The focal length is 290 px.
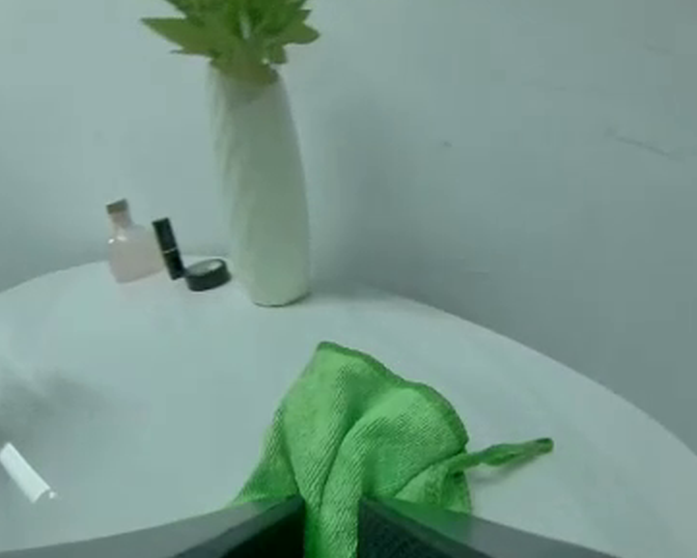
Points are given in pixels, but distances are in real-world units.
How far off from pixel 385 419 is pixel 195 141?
1.302 ft

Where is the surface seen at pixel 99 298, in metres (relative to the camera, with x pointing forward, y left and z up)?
(0.310, 0.318, -0.007)

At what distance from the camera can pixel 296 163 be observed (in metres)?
0.23

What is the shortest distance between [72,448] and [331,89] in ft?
1.20

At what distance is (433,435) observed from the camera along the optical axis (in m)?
0.10

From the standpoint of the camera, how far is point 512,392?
0.508 feet

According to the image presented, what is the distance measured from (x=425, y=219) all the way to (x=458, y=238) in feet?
0.13

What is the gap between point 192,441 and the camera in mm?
127

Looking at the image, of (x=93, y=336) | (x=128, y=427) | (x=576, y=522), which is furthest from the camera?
(x=93, y=336)

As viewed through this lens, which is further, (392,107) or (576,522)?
(392,107)

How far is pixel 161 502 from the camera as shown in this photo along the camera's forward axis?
0.09 meters

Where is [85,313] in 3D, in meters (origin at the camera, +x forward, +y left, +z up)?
(0.275, 0.309, -0.022)

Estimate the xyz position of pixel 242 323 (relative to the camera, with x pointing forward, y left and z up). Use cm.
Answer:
(23.4, 8.9, -3.5)

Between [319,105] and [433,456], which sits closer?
[433,456]

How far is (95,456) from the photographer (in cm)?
11.1

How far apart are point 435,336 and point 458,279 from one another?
13.4 cm

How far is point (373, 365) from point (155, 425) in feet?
0.43

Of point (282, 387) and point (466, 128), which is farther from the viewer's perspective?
point (466, 128)

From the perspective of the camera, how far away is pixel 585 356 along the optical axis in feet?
0.98

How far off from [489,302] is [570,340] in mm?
115

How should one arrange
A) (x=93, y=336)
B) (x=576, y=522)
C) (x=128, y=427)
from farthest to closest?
(x=93, y=336) → (x=128, y=427) → (x=576, y=522)

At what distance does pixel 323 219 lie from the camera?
342mm

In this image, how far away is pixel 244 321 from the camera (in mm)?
236
